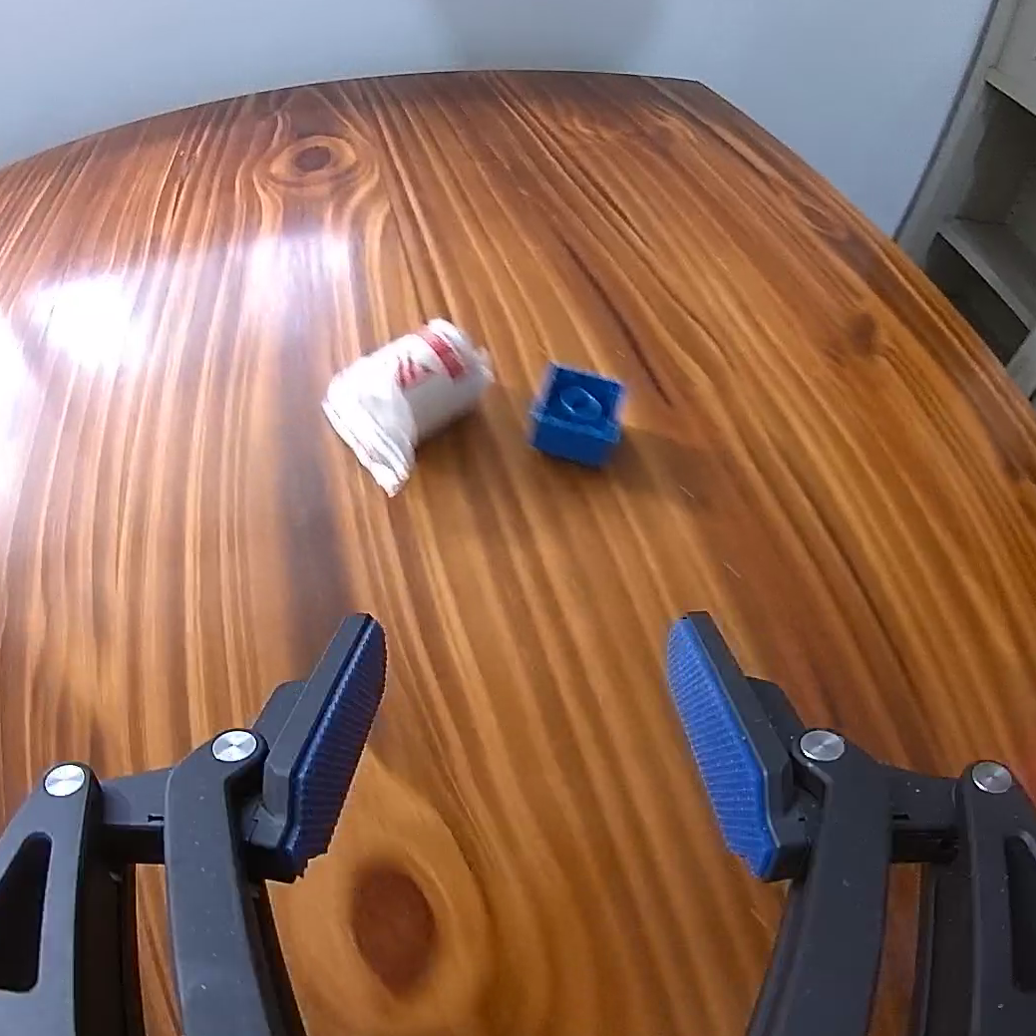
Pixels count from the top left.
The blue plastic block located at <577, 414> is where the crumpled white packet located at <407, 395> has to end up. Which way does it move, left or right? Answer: right
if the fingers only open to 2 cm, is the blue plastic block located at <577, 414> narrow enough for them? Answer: no
